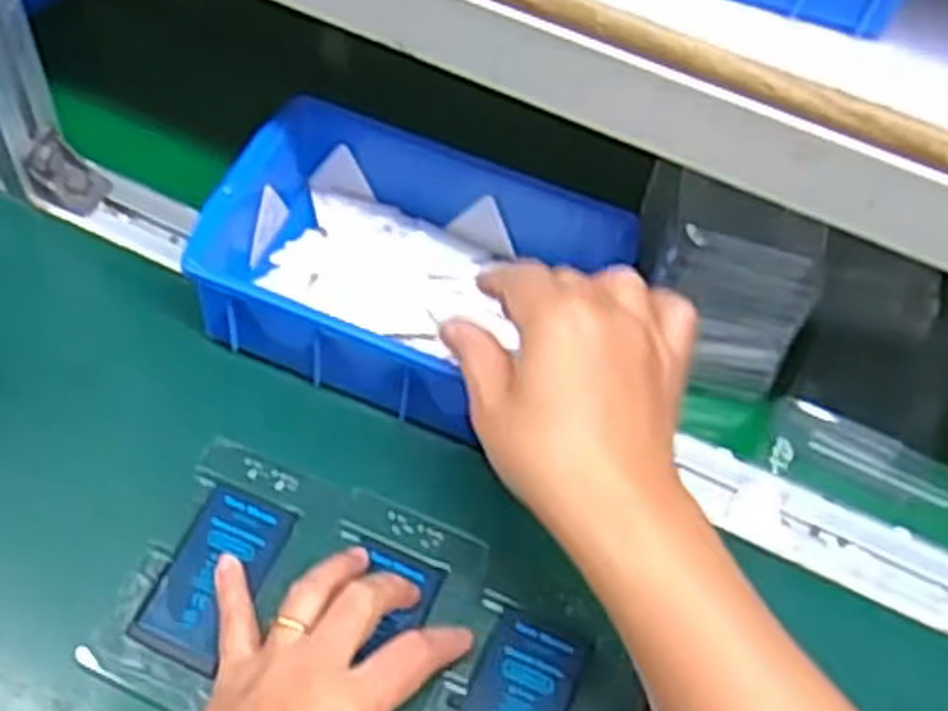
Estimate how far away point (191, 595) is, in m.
0.513
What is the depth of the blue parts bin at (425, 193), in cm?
57.3
